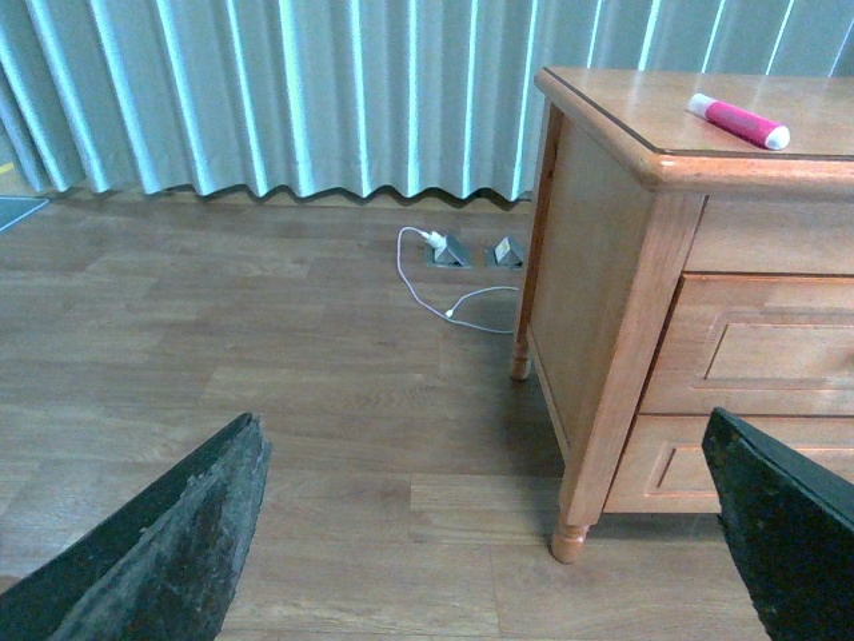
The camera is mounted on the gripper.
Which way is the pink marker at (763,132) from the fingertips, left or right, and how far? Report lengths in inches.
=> 9 inches to the right.
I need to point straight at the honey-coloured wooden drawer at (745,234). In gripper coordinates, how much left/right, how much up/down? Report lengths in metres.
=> It's 0.23 metres to the right and 0.07 metres down.
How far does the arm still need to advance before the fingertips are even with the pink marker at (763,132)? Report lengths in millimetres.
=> About 317 millimetres along the axis.
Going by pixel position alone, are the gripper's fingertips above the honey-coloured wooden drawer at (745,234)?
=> No.
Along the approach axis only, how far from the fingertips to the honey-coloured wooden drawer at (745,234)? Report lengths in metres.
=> Roughly 0.31 metres ahead of the tips.
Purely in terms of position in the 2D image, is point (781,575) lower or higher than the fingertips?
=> In the 2D image, point (781,575) appears lower than the fingertips.
